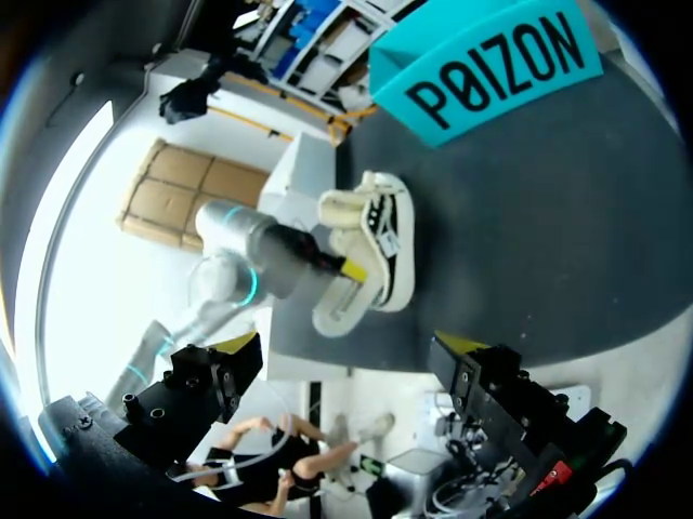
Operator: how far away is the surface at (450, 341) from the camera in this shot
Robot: 4 in
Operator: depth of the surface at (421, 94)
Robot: 10 in
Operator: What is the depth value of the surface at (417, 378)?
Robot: 41 in
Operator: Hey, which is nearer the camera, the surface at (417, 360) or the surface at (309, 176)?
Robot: The surface at (417, 360)
